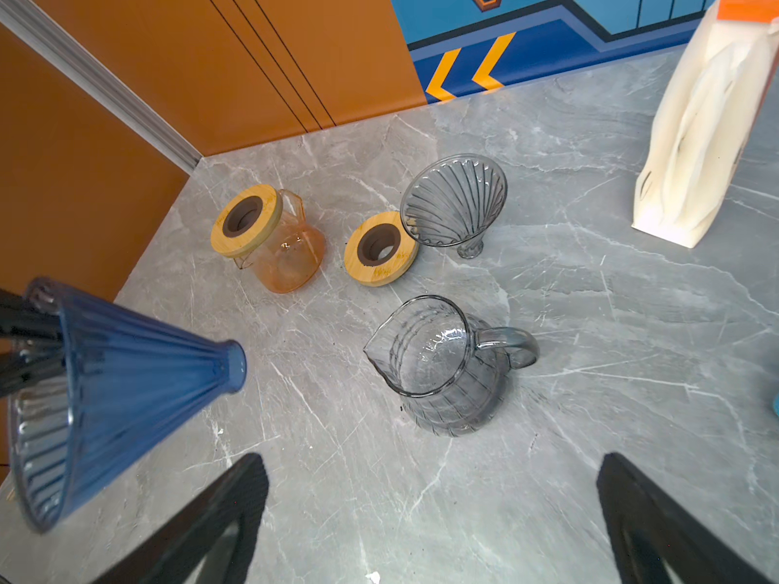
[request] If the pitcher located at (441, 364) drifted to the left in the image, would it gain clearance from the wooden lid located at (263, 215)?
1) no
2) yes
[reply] 1
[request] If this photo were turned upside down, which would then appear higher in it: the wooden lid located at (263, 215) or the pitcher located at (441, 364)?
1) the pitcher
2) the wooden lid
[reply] 1
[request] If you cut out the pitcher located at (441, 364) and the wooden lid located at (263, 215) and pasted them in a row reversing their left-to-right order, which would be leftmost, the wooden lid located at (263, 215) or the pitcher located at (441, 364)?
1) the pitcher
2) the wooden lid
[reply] 1
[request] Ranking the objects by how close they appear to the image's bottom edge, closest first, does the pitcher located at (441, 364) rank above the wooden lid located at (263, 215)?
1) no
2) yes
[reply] 2
